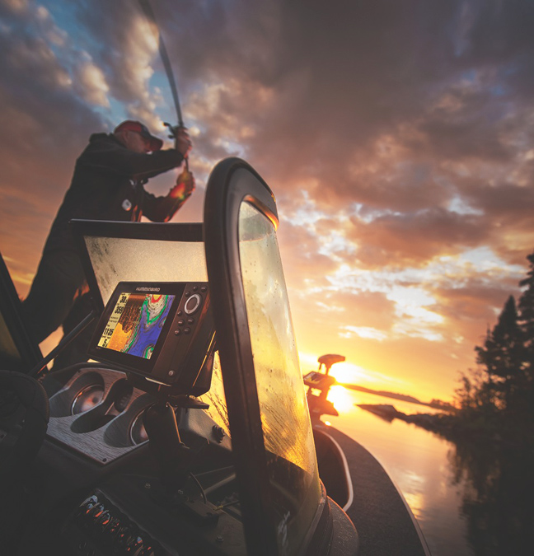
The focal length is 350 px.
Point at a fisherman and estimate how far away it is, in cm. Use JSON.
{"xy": [101, 199], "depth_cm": 196.1}
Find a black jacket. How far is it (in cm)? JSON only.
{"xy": [112, 188], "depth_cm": 201.6}
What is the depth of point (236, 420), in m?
0.67
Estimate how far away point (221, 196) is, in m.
0.69
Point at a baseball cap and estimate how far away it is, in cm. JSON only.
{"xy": [141, 132], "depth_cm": 224.8}
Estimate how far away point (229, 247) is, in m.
0.68
